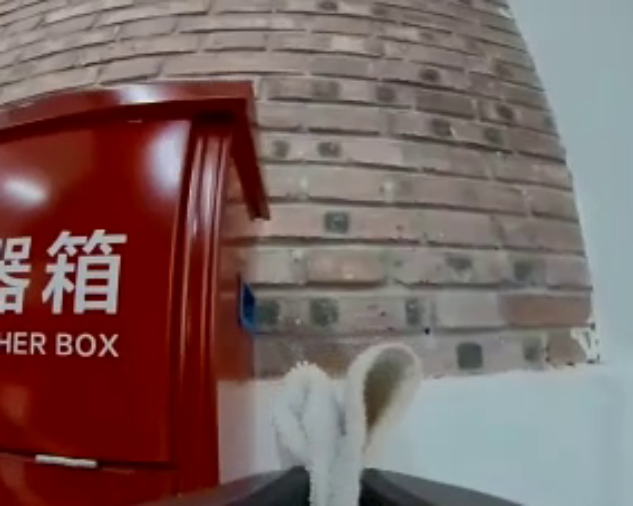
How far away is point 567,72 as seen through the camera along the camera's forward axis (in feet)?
1.772

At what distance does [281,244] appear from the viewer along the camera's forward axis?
1.496 feet

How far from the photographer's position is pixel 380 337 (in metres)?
0.423

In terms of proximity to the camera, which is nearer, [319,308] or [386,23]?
[319,308]

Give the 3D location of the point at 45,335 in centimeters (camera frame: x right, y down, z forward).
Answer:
(-14.4, 3.8, 15.0)

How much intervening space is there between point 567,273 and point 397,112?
15.19 inches

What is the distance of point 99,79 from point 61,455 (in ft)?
2.090

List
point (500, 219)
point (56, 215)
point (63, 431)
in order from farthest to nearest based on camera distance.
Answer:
1. point (500, 219)
2. point (56, 215)
3. point (63, 431)

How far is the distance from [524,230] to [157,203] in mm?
524

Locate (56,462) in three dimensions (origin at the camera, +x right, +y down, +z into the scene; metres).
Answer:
(-0.138, 0.102, 0.130)

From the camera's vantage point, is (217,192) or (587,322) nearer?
(217,192)

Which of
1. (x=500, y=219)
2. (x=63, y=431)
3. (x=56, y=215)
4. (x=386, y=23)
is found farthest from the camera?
(x=386, y=23)

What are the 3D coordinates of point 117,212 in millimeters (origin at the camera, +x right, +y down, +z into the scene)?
(-108, -24, 172)

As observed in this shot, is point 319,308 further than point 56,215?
Yes

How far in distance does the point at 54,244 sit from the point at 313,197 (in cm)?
35.3

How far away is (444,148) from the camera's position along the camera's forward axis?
0.526 m

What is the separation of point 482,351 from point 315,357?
236mm

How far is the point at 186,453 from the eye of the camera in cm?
14.1

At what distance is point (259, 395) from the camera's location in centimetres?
36.9

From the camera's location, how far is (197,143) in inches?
7.56

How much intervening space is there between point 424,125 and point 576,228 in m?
0.320

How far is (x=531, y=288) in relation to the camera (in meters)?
0.459

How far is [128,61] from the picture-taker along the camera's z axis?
55.2 cm
